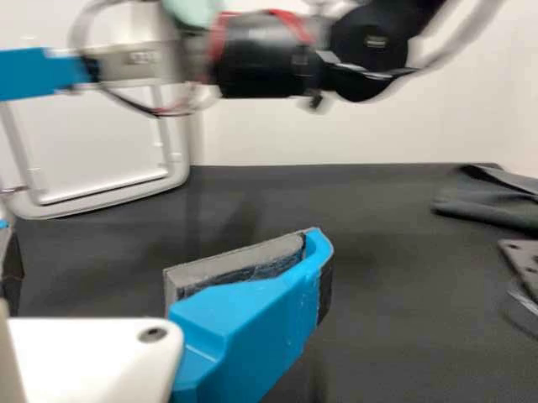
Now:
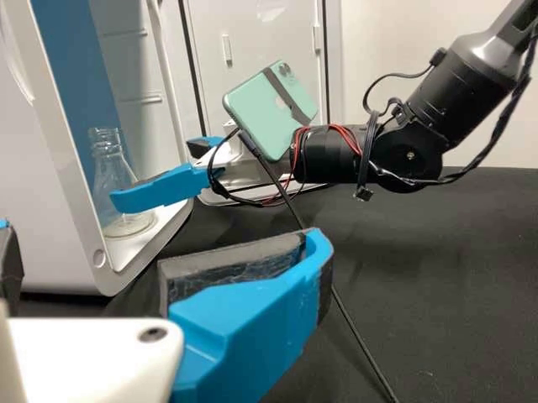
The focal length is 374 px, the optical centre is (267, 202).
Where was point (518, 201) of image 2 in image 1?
[327, 193]
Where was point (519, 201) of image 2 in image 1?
[328, 193]
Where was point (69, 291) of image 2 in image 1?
out of view
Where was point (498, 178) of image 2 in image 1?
[319, 174]
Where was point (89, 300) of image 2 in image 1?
out of view
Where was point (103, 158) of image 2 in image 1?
out of view
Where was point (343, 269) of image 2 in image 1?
[154, 272]
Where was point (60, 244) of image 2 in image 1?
out of view
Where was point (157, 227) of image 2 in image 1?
out of view
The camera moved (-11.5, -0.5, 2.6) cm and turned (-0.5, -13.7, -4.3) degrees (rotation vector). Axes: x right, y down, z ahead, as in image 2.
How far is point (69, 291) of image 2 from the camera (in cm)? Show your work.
In image 1: out of view, so can't triangulate
Depth by eye ≈ 40.2 cm
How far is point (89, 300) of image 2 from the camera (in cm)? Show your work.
In image 1: out of view, so can't triangulate
Depth by eye ≈ 41.8 cm
